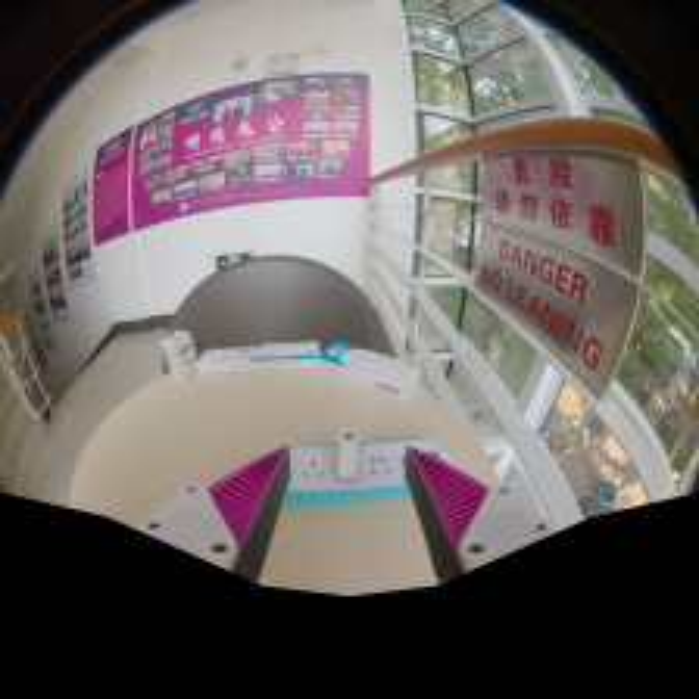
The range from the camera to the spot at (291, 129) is 1521 mm.
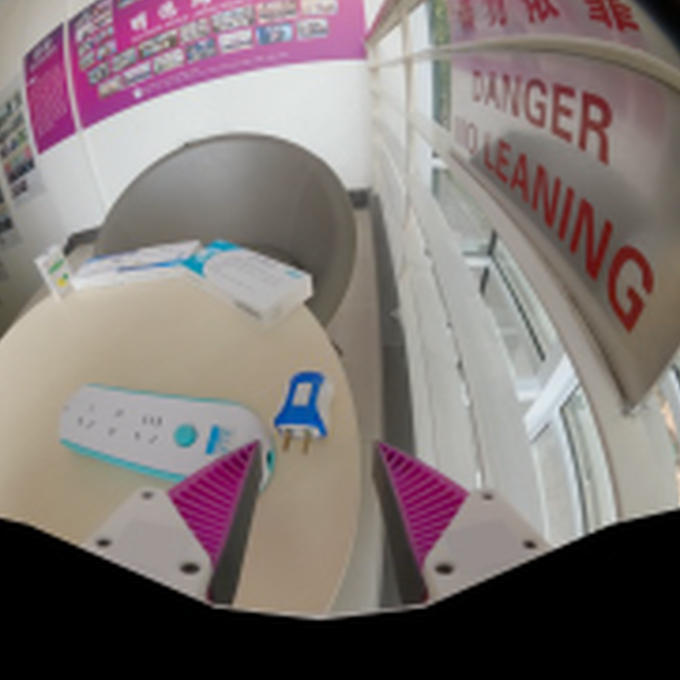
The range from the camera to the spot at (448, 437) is 473 mm.
